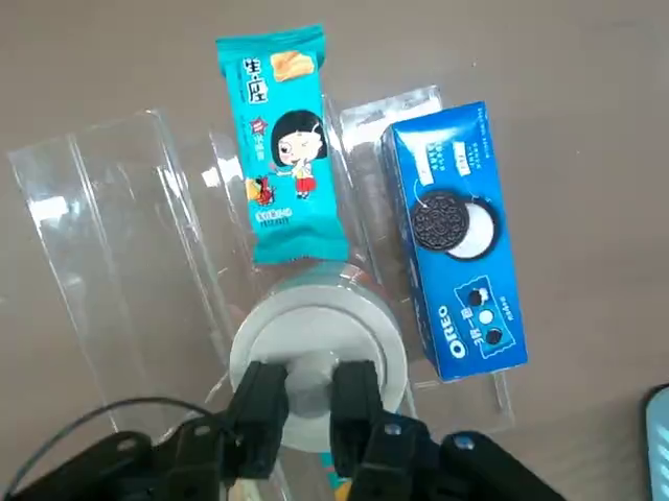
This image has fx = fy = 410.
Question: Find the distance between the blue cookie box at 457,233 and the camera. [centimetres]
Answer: 25.8 cm

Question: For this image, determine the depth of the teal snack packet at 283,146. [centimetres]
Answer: 20.9 cm

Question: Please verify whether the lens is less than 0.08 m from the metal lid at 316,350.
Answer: no

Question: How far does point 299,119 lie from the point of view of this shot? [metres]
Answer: 0.208 m

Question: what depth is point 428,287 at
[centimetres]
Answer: 26.4 cm

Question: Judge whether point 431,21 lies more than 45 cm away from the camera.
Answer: no

